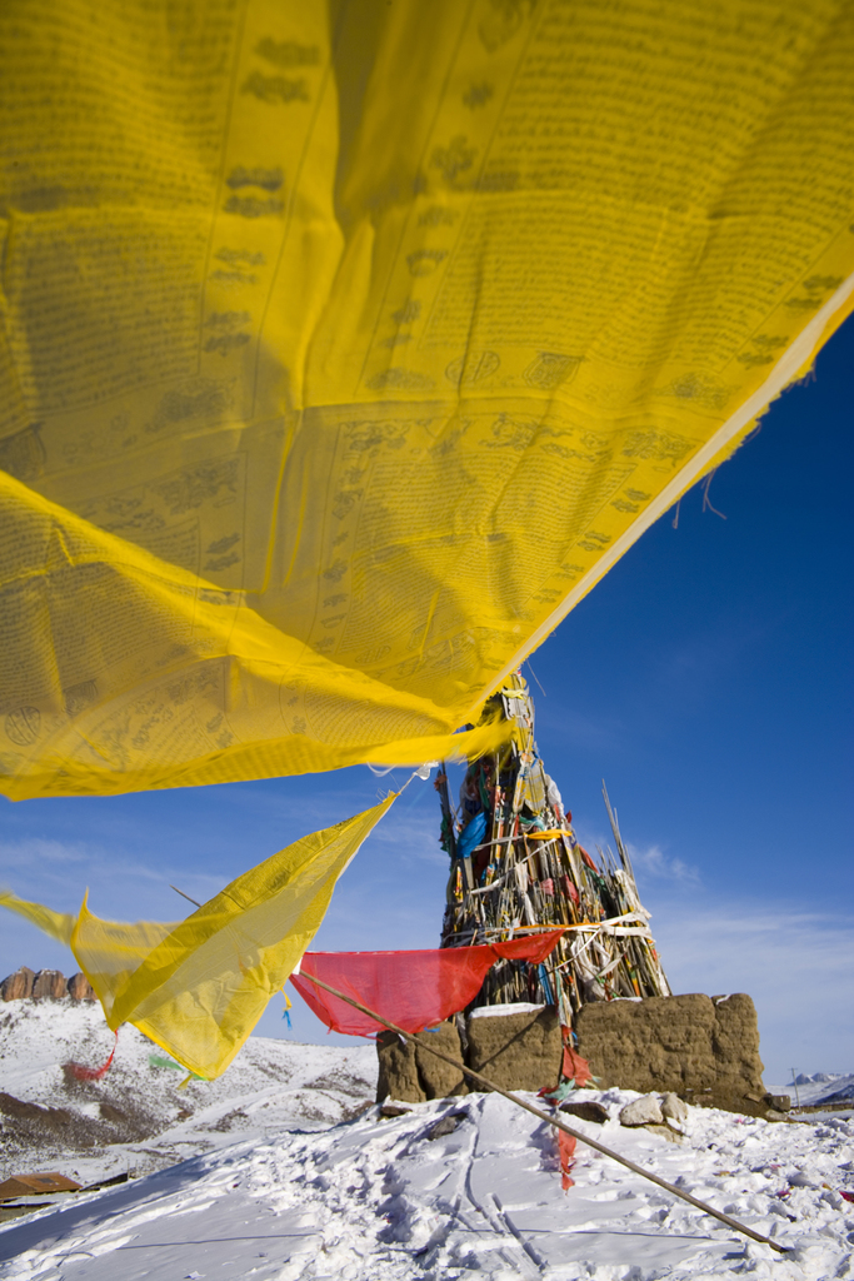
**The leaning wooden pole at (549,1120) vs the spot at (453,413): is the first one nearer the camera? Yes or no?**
No.

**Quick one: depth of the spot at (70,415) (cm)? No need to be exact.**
About 251cm.

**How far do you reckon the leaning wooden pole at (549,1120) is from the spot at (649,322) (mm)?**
I'd say 3393mm.

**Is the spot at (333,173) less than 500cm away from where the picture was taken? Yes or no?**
Yes.

